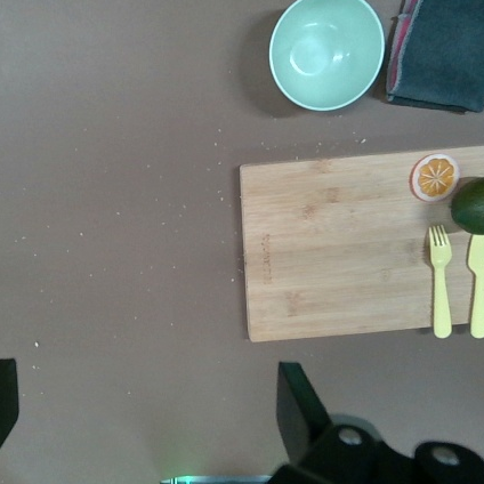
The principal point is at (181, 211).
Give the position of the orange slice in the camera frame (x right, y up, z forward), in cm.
(30.5, 4.4, 52.5)
